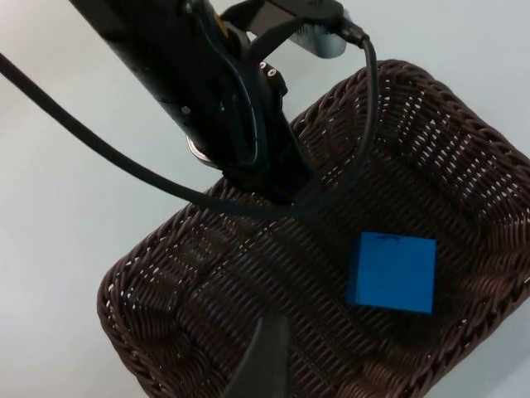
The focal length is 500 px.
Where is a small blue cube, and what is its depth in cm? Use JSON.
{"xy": [392, 267], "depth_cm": 33.9}
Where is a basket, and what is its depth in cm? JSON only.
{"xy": [183, 302], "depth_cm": 39.6}
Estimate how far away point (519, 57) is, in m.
0.455
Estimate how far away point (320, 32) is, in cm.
29.9
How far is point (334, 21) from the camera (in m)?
0.293
